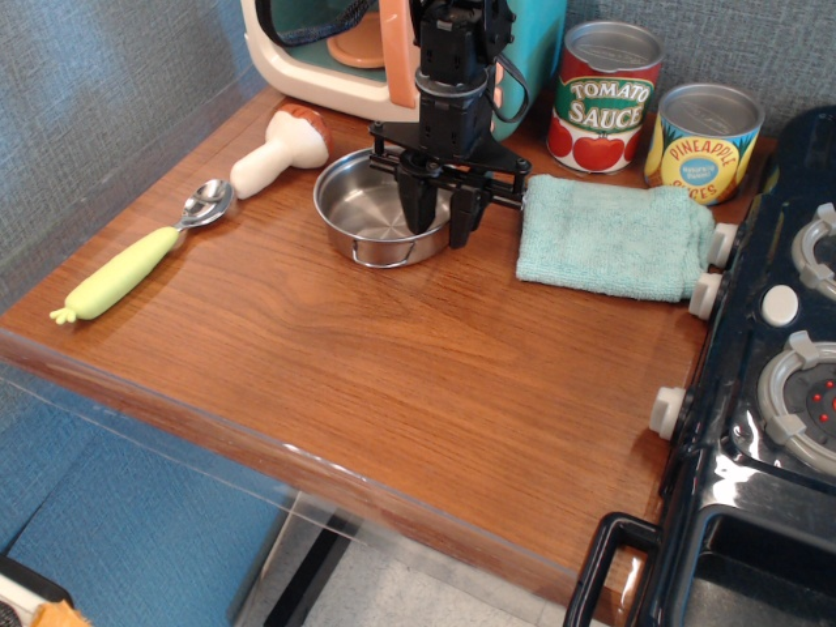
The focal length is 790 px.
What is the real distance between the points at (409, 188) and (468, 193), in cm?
4.0
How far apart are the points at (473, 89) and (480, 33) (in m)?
0.029
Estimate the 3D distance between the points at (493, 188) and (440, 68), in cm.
8.0
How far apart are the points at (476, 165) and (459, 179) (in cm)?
2.1
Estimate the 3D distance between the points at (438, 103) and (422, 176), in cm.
5.6
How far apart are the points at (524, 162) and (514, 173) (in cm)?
1.0
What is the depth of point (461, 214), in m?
0.483
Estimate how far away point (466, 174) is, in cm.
48.1
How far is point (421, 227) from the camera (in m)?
0.515
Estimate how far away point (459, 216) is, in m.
0.485
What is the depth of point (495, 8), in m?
0.410
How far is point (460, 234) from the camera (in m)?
0.495
